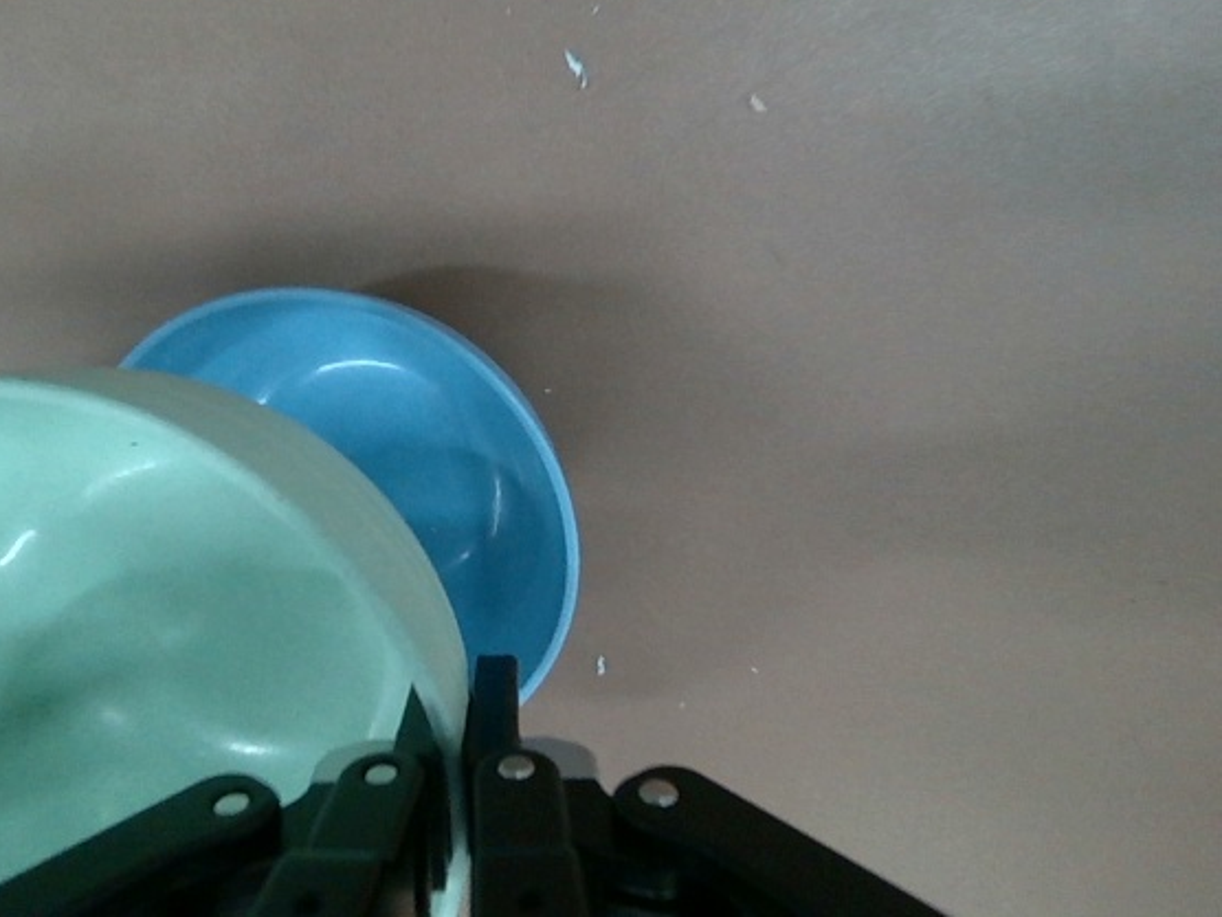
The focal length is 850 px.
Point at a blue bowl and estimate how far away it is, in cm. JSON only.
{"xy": [420, 480], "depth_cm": 25.3}
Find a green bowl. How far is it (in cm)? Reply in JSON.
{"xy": [102, 632], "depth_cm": 17.1}
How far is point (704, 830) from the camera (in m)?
0.102
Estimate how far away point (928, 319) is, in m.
0.229
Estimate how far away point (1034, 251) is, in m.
0.221
